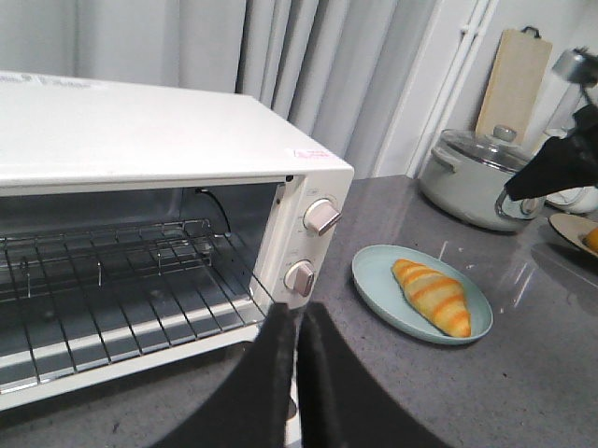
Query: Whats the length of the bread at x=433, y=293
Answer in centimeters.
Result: 13.3 centimetres
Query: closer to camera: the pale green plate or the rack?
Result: the rack
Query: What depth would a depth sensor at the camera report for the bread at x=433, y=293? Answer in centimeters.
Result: 59.4 centimetres
